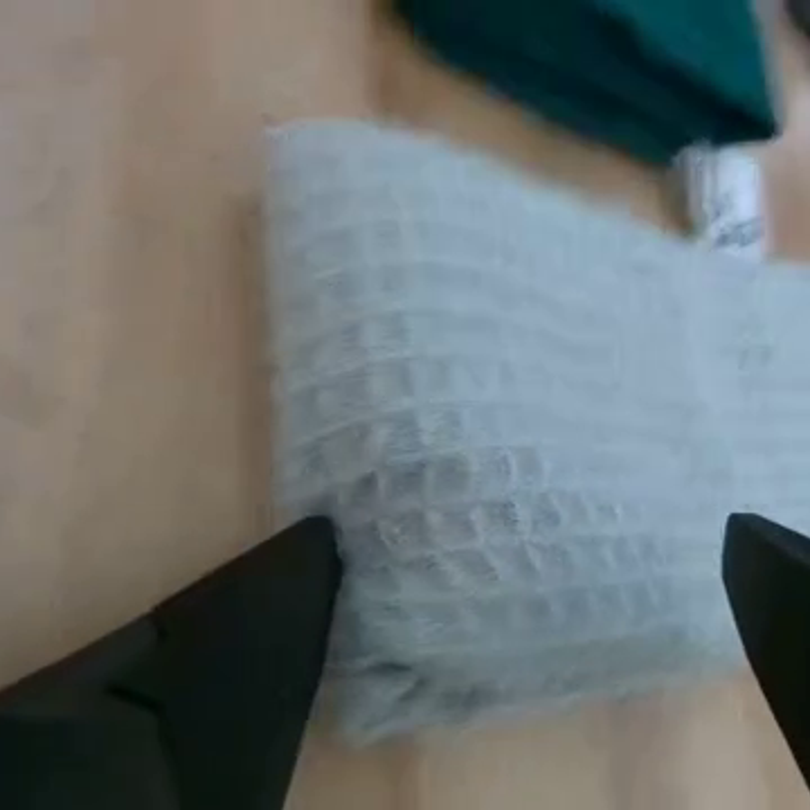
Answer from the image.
Distance, please: fingertips to the green cloth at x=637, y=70. Roughly is fine.
Roughly 13 centimeters
